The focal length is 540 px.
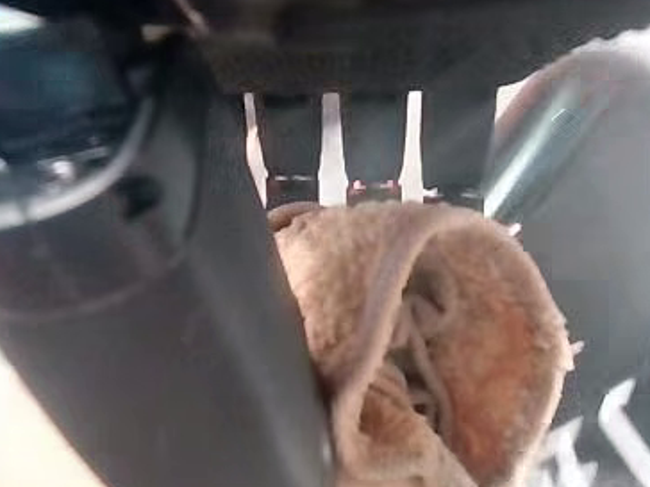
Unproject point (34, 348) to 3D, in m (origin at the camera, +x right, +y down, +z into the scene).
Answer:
(-0.030, 0.011, 0.056)

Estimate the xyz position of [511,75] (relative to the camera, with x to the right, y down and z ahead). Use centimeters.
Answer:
(2.7, -2.4, 7.6)

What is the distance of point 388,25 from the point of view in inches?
2.37

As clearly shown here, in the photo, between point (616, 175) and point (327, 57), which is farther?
point (616, 175)

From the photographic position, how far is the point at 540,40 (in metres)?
0.065

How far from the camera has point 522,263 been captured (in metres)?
0.092

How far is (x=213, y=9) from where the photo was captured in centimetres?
5.5

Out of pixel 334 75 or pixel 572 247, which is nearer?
pixel 334 75

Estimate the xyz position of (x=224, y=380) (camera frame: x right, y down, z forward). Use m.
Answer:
(-0.012, 0.016, 0.063)

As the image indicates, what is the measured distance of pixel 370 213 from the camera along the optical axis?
0.288ft

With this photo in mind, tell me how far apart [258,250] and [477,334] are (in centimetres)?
5.3

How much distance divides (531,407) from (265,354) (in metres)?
0.061

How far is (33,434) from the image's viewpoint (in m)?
0.097

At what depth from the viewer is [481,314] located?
0.098 metres

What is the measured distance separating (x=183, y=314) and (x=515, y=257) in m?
0.059

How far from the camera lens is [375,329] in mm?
78

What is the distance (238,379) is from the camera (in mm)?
63

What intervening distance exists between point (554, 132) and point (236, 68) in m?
0.169
